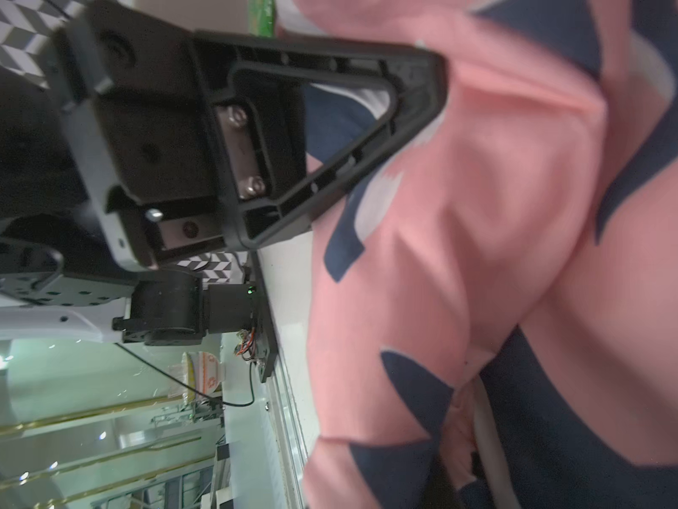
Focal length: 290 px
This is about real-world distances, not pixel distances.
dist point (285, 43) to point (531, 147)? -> About 7.3 cm.
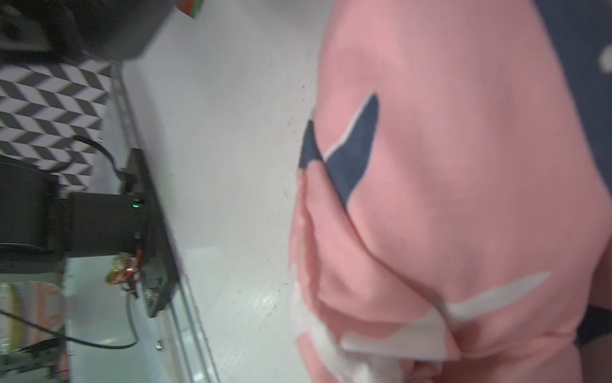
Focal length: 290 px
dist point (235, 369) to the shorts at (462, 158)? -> About 24.2 cm.
